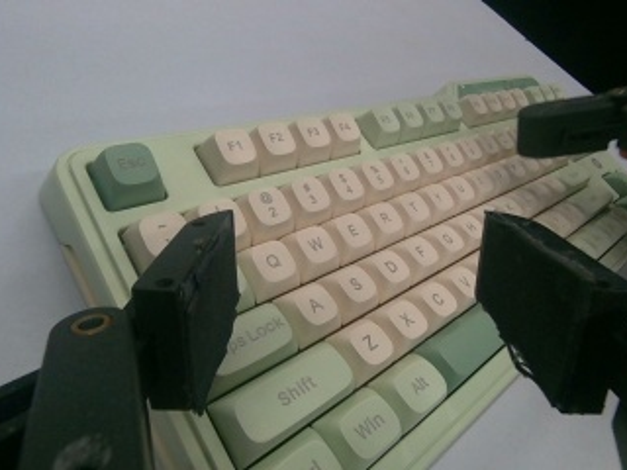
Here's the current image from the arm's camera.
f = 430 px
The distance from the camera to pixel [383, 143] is 20.5 centimetres.
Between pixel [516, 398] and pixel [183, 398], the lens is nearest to pixel [183, 398].
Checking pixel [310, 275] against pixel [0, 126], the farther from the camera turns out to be pixel [0, 126].
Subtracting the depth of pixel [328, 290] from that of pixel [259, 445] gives -3.8 centimetres.
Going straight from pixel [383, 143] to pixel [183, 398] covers 16.3 centimetres.
